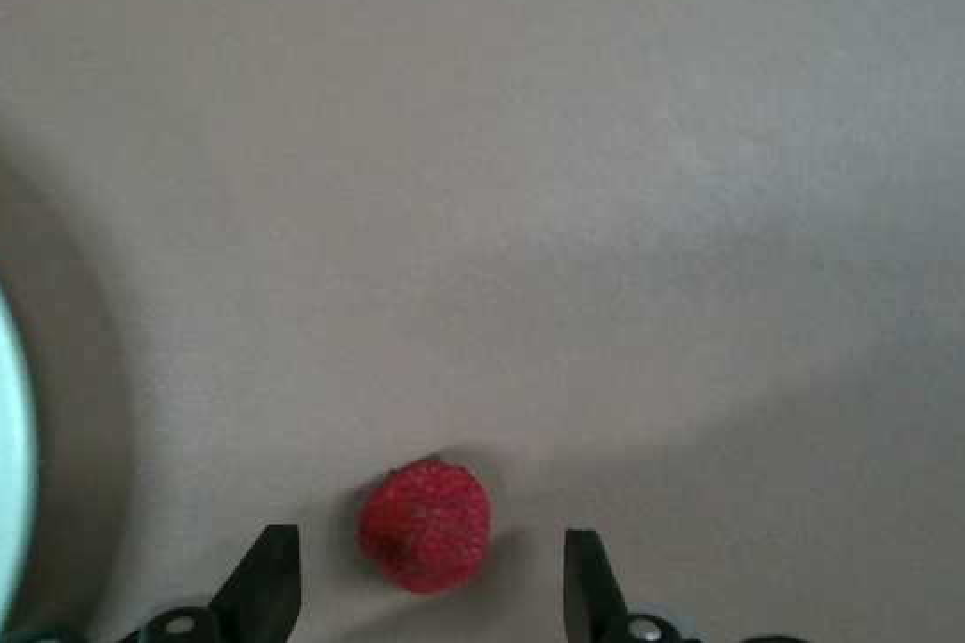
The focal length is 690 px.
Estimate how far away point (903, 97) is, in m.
0.192
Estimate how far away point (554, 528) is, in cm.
18.1
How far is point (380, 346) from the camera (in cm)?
18.0
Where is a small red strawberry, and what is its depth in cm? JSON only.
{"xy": [426, 520], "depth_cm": 16.3}
